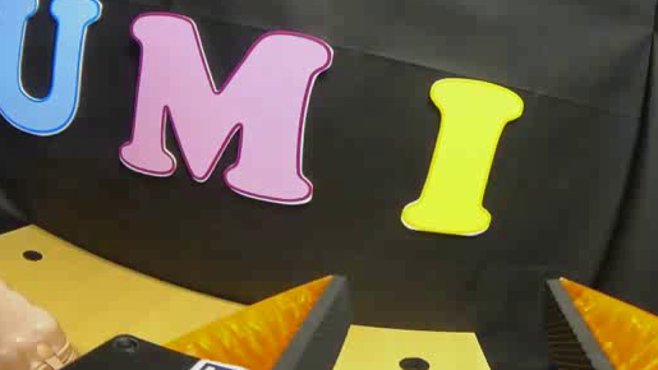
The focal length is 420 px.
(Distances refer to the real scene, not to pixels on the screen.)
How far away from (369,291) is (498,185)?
1.076 ft

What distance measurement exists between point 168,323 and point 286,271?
28.6cm

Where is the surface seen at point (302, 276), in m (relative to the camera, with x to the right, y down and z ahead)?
(-0.058, 0.194, 0.755)

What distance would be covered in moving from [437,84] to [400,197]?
0.222 meters

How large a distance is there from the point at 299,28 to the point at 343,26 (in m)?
0.072

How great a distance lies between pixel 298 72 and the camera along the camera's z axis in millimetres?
631

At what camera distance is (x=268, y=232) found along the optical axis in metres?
0.727

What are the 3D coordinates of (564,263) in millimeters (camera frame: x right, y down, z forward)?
(445, 201, 706)

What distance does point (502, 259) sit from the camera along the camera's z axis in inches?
27.98

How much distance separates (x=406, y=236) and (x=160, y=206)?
1.500 feet

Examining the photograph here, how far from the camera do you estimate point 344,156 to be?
667mm

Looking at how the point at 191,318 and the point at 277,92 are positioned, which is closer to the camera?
the point at 277,92

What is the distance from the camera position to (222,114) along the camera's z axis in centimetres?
65.9

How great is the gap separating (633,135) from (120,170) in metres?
0.997

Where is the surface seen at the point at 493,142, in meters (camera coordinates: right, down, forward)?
(0.276, -0.077, 0.644)

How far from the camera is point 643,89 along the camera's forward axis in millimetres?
611

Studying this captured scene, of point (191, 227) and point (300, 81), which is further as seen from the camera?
point (191, 227)

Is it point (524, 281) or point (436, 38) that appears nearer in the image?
point (436, 38)

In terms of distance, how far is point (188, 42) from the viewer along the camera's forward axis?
0.630m

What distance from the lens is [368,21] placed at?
0.605 meters

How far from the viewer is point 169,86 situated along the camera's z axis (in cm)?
65.3
